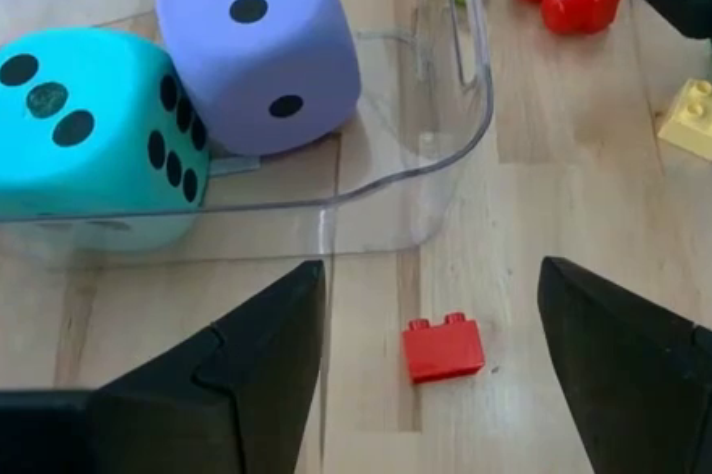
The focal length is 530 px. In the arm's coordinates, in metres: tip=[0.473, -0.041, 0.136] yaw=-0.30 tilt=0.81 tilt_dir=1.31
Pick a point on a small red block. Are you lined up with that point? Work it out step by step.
Small red block: pixel (444, 350)
Where the gripper would land, going straight down: (424, 362)
Error right in the picture ≈ 0.009 m
Error up in the picture ≈ 0.005 m
Picture right, in the arm's axes = (cos(yaw), sin(yaw)) = (cos(-0.30), sin(-0.30)) = (0.955, -0.296)
Picture up, in the arm's axes = (-sin(yaw), cos(yaw)) = (0.296, 0.955)
Move = error right × picture right + error up × picture up = 0.009 × (0.955, -0.296) + 0.005 × (0.296, 0.955) = (0.010, 0.002) m
Goal = tip + move = (0.473, -0.041) + (0.010, 0.002) = (0.483, -0.039) m
Length of the move = √(0.010² + 0.002²) = 0.010 m
Lined up (within 0.02 m)? 0.010 < 0.02, so yes
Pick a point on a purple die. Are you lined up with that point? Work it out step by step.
Purple die: pixel (258, 41)
Where the gripper would land, going straight down: (424, 362)
Error right in the picture ≈ -0.068 m
Error up in the picture ≈ 0.125 m
Picture right, in the arm's axes = (cos(yaw), sin(yaw)) = (cos(-0.30), sin(-0.30)) = (0.955, -0.296)
Picture up, in the arm's axes = (-sin(yaw), cos(yaw)) = (0.296, 0.955)
Move = error right × picture right + error up × picture up = -0.068 × (0.955, -0.296) + 0.125 × (0.296, 0.955) = (-0.028, 0.140) m
Goal = tip + move = (0.473, -0.041) + (-0.028, 0.140) = (0.445, 0.099) m
Length of the move = √((-0.028)² + 0.140²) = 0.143 m
Lined up (within 0.02 m)? 0.143 ≥ 0.02, so no
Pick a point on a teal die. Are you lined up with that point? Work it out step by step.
Teal die: pixel (68, 135)
Where the gripper would land, going straight down: (424, 362)
Error right in the picture ≈ -0.140 m
Error up in the picture ≈ 0.079 m
Picture right, in the arm's axes = (cos(yaw), sin(yaw)) = (cos(-0.30), sin(-0.30)) = (0.955, -0.296)
Picture up, in the arm's axes = (-sin(yaw), cos(yaw)) = (0.296, 0.955)
Move = error right × picture right + error up × picture up = -0.140 × (0.955, -0.296) + 0.079 × (0.296, 0.955) = (-0.110, 0.117) m
Goal = tip + move = (0.473, -0.041) + (-0.110, 0.117) = (0.363, 0.076) m
Length of the move = √((-0.110)² + 0.117²) = 0.161 m
Lined up (within 0.02 m)? 0.161 ≥ 0.02, so no
